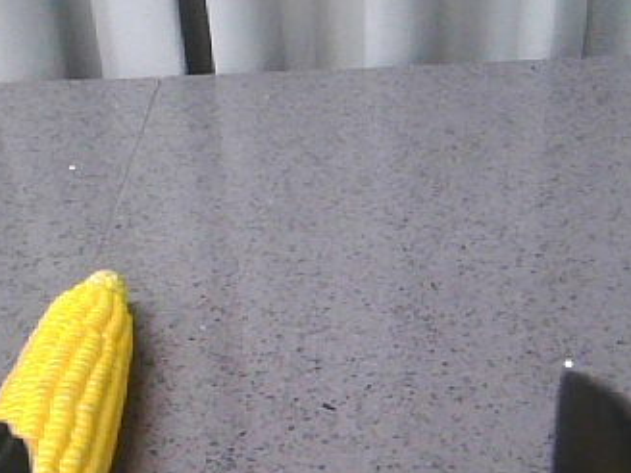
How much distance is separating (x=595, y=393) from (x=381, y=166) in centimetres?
46.6

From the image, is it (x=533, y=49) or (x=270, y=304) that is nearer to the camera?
(x=270, y=304)

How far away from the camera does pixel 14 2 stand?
0.684 meters

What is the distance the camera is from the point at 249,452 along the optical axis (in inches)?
15.01

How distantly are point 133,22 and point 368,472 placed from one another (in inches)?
17.04

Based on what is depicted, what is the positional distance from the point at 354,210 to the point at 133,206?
129 mm

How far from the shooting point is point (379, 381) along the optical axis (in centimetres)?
41.5

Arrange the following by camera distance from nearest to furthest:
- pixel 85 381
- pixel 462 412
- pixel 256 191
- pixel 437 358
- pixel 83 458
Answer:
pixel 83 458 → pixel 85 381 → pixel 462 412 → pixel 437 358 → pixel 256 191

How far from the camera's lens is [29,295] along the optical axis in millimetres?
478

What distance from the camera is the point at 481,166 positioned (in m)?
0.572

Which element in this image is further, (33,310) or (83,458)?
(33,310)

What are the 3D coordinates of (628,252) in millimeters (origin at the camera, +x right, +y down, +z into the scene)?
(158, 8, 489)

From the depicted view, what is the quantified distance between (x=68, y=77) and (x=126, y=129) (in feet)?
0.421

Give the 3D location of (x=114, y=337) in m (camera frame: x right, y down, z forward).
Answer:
(-0.083, 0.042, 0.390)

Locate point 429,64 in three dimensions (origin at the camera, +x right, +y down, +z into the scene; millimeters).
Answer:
(86, -130, 717)

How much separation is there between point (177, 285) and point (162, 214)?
7.2cm

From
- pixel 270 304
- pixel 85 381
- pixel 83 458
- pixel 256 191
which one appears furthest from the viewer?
pixel 256 191

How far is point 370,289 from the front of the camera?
0.472m

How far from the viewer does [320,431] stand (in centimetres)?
39.0

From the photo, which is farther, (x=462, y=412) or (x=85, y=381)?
(x=462, y=412)

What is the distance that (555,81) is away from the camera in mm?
669

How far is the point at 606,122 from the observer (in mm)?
614

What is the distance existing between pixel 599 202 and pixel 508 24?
218mm
